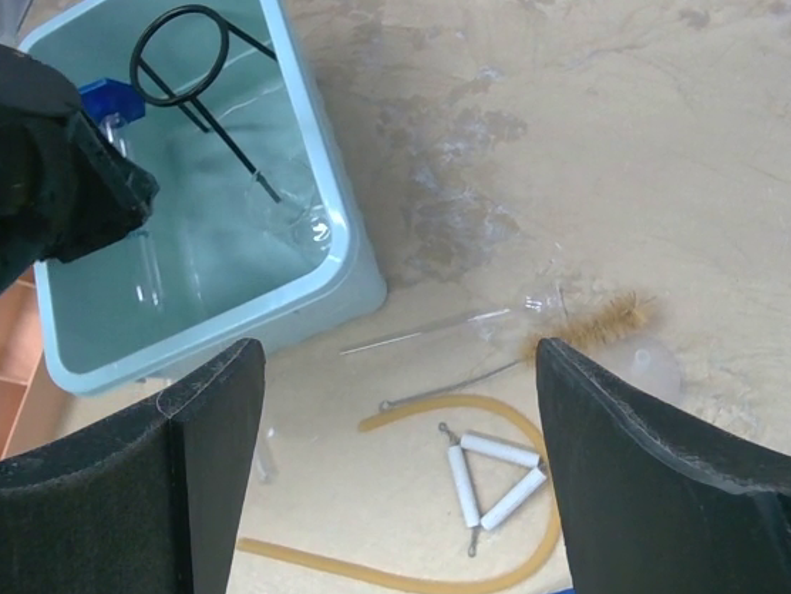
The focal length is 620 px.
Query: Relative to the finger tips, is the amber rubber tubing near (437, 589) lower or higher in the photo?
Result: In the photo, the amber rubber tubing near (437, 589) appears lower than the finger tips.
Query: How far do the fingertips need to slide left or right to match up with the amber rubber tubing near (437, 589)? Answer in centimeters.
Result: Around 2.3cm to the right.
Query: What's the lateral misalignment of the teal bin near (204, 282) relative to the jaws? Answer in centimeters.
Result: 17.3cm to the left, approximately.
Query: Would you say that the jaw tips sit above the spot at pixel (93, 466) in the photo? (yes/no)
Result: Yes.
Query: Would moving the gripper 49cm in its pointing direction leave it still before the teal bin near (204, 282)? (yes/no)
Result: no
